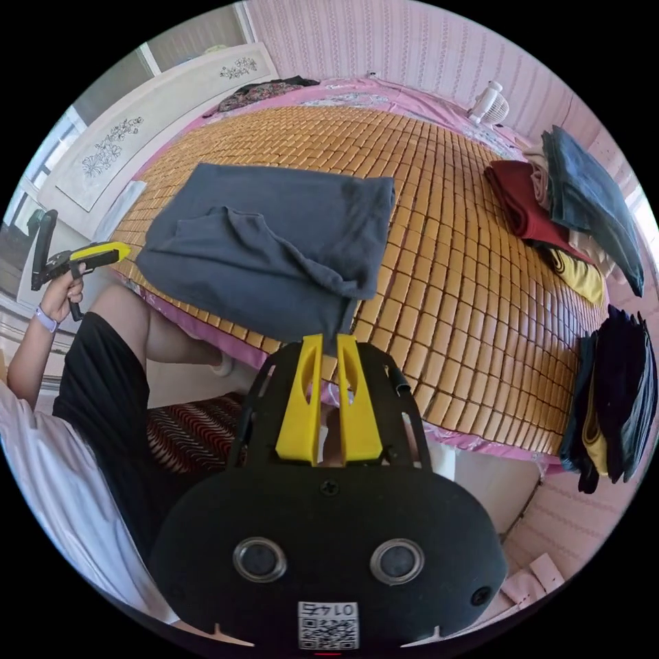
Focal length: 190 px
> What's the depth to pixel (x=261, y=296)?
Maybe 25.9 cm.
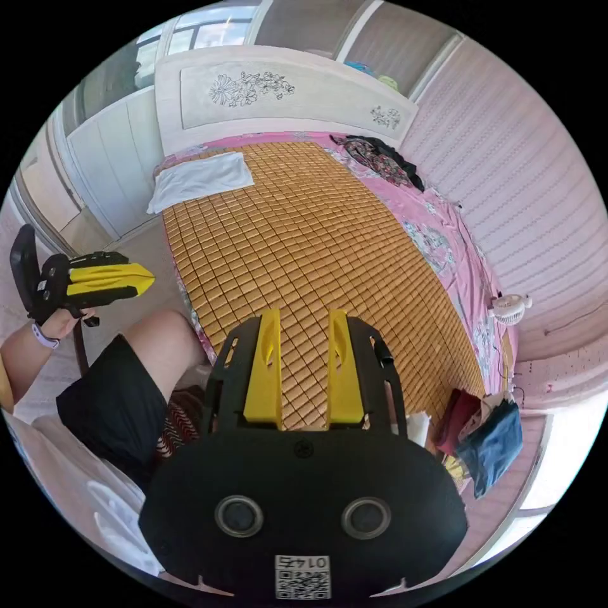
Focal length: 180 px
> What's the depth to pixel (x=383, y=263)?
Maybe 65.0 cm.
